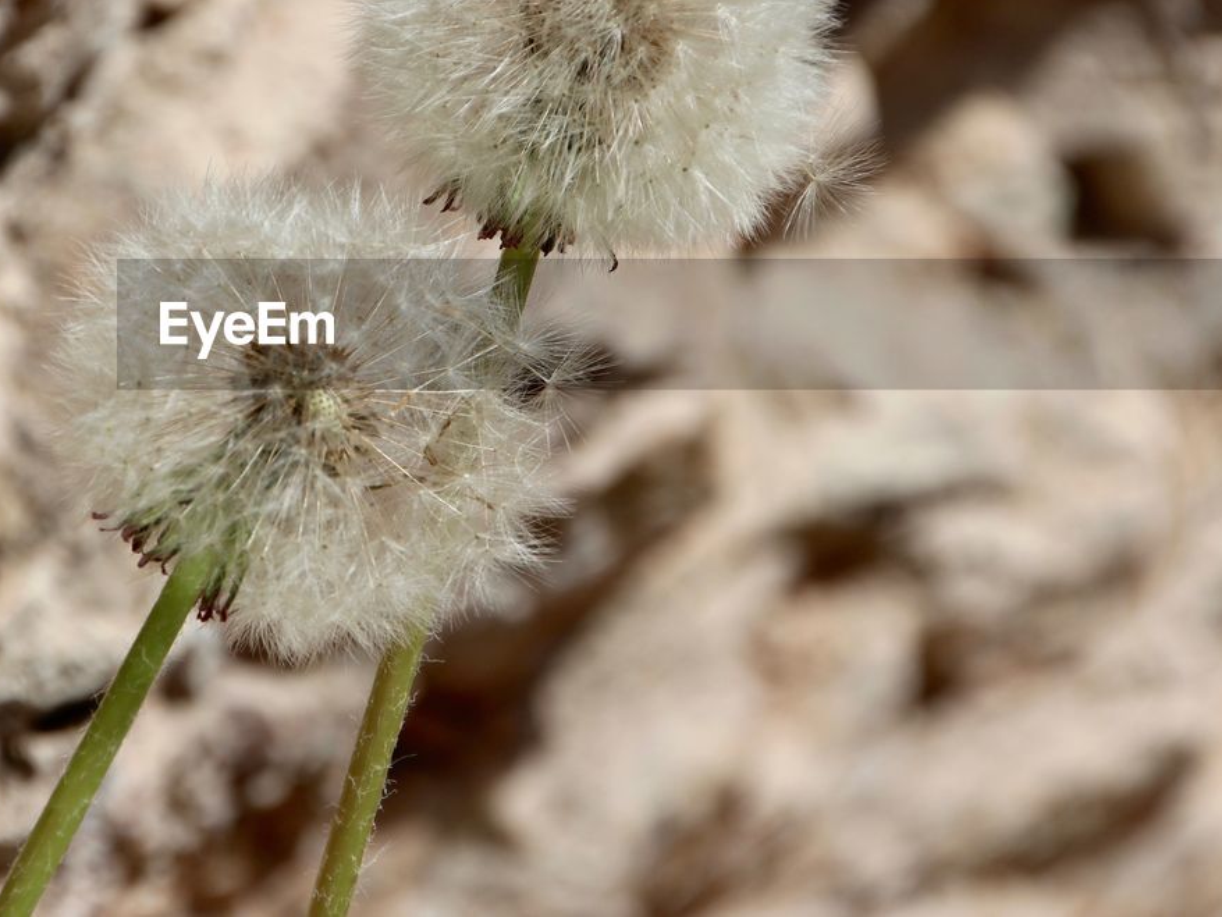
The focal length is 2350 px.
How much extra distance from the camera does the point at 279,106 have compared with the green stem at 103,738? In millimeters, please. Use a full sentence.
The extra depth of the point at 279,106 over the green stem at 103,738 is 88 mm.
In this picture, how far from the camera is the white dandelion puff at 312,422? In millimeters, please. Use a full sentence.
The white dandelion puff at 312,422 sits 198 mm from the camera.
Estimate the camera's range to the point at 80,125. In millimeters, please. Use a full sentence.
The point at 80,125 appears at a camera distance of 274 mm.
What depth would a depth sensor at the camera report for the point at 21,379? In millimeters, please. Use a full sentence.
From the lens, the point at 21,379 is about 266 mm away.
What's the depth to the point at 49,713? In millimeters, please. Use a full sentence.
As far as I can tell, the point at 49,713 is 261 mm from the camera.
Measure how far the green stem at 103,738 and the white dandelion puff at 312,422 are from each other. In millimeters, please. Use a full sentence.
Measured in 3D, the distance from the green stem at 103,738 to the white dandelion puff at 312,422 is 31 mm.
